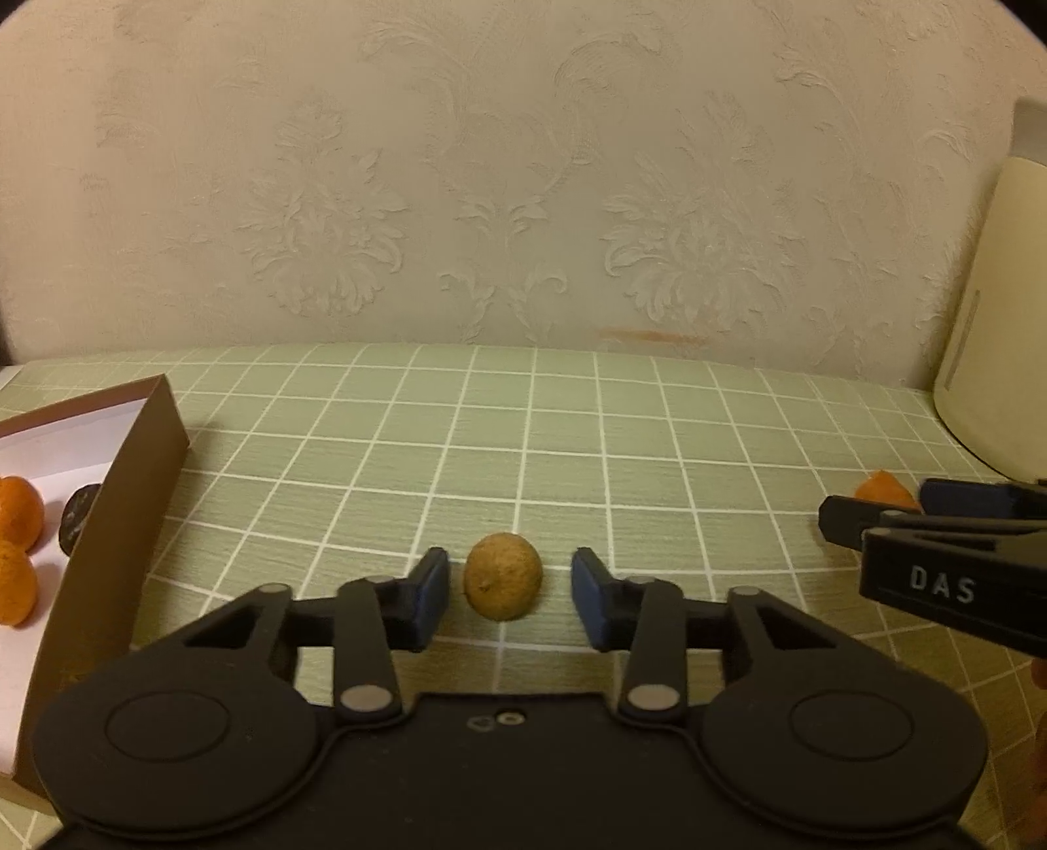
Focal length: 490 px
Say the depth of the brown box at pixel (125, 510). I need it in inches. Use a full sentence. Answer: The brown box at pixel (125, 510) is at a depth of 5.9 inches.
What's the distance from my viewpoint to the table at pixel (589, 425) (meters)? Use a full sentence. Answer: The distance from the camera to the table at pixel (589, 425) is 0.249 meters.
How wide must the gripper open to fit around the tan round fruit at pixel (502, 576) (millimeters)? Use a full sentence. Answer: The tan round fruit at pixel (502, 576) measures 26 millimeters across.
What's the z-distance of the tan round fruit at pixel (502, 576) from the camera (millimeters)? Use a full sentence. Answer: From where the picture was taken, the tan round fruit at pixel (502, 576) is about 148 millimeters away.
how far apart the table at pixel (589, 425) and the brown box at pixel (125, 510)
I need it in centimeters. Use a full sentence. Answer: The estimated distance from the brown box at pixel (125, 510) to the table at pixel (589, 425) is 22.3 centimeters.
